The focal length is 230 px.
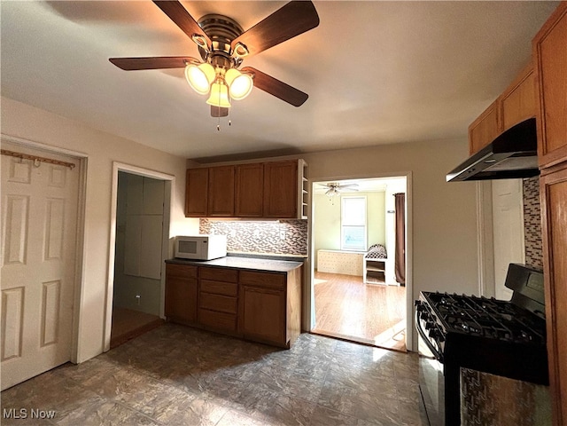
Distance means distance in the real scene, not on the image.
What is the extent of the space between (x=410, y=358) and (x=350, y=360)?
679mm

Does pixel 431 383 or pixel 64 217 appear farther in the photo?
pixel 64 217

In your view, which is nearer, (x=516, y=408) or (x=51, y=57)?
(x=516, y=408)

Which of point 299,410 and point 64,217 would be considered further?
point 64,217

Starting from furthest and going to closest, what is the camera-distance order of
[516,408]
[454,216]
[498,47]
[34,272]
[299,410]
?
[454,216]
[34,272]
[299,410]
[498,47]
[516,408]

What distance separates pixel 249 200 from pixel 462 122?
2.47m

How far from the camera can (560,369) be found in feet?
2.85

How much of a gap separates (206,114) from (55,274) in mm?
2134

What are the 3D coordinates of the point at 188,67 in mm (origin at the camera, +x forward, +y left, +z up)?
(1097, 457, 699)

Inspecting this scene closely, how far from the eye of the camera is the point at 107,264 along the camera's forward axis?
2570 millimetres

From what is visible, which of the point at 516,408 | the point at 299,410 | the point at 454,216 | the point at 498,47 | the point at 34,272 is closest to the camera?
the point at 516,408

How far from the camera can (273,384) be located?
202 cm

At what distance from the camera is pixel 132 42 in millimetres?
1249

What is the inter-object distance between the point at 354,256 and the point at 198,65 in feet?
19.7

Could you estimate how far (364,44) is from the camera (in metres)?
1.22

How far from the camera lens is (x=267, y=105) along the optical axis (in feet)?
6.23

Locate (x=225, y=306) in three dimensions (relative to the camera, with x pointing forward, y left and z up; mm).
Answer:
(2830, 719, -1157)

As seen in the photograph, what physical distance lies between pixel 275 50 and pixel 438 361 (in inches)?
75.6

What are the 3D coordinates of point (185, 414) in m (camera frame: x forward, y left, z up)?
(1.68, 0.72, -1.48)

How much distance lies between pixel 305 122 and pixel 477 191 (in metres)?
2.00

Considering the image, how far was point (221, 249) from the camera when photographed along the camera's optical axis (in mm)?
3434

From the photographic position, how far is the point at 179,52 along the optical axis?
1347 millimetres

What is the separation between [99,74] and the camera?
4.99 feet
